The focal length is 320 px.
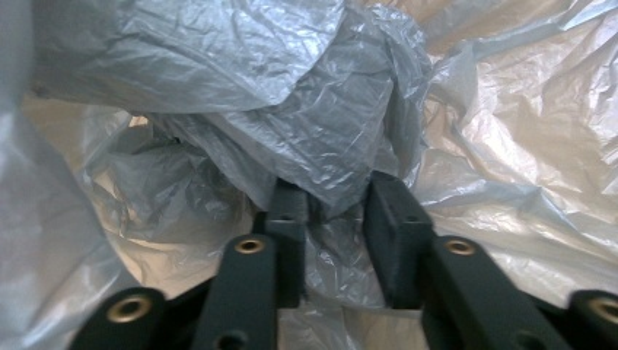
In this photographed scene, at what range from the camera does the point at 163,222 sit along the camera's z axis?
0.142 meters
